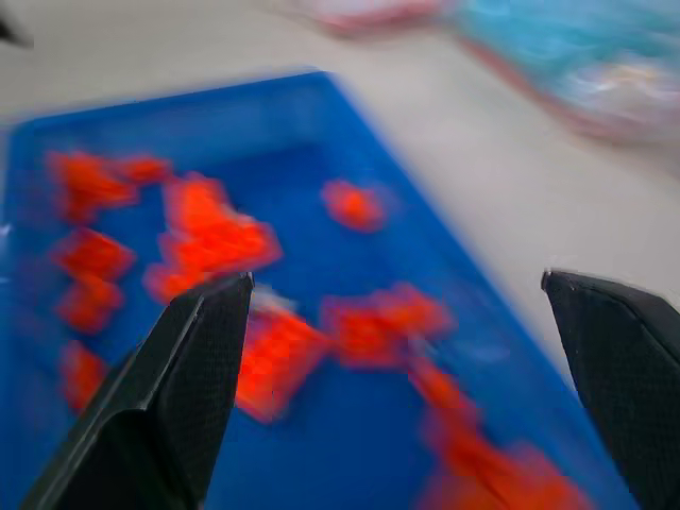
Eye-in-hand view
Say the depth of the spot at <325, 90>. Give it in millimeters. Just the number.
322
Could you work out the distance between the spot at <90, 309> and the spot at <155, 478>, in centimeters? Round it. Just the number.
21
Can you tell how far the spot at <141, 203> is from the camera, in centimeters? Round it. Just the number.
30
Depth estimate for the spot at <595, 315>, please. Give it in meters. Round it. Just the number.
0.08
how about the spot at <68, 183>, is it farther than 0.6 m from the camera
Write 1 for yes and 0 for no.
0
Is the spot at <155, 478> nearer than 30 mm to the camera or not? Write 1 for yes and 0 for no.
0
